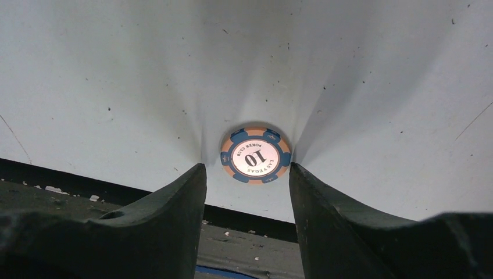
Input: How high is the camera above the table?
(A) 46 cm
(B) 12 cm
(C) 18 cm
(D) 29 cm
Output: B
